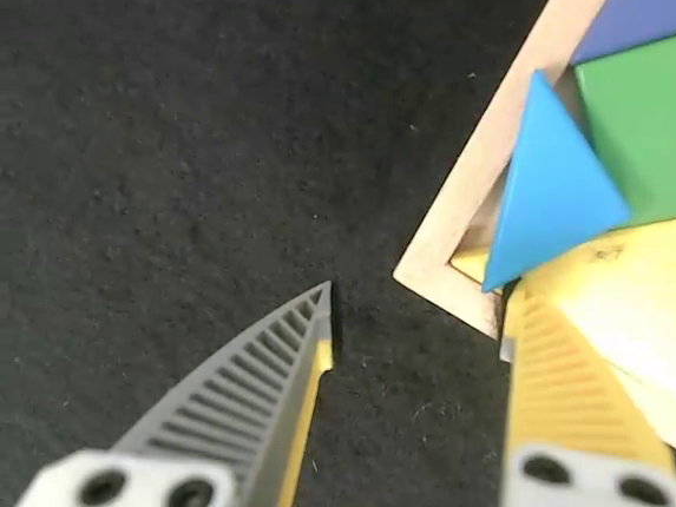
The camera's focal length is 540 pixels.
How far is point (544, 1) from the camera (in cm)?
11.4
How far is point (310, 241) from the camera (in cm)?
14.4
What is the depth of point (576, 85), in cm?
11.2
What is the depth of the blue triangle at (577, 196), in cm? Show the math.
Physical span ~ 2.5 cm
Opposite edges: (508, 180), (629, 209)
Span in the image = sqrt((629 - 508)**2 + (209 - 180)**2) = 124 px
Depth = focal length * physical span / span in the image = 540 * 2.5 / 124 = 10.9 cm
